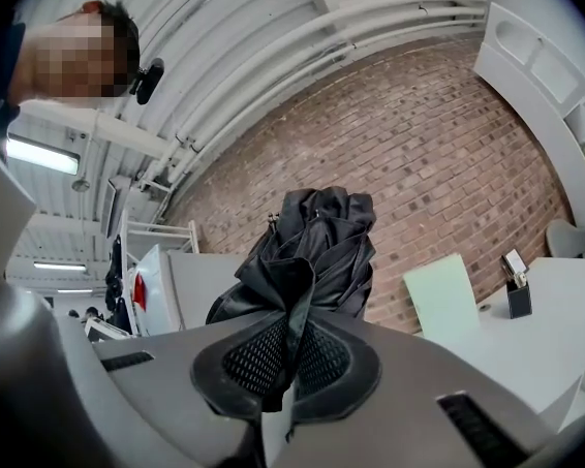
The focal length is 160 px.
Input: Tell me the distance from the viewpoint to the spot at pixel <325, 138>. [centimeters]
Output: 91.6 centimeters
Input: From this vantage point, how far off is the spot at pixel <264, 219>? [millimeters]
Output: 1064 millimeters
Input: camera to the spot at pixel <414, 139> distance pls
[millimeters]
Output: 666 millimeters
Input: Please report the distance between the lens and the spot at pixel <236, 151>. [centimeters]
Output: 130.2 centimeters
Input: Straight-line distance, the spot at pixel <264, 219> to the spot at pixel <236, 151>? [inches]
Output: 30.8 inches
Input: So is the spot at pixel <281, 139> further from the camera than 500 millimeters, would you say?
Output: Yes
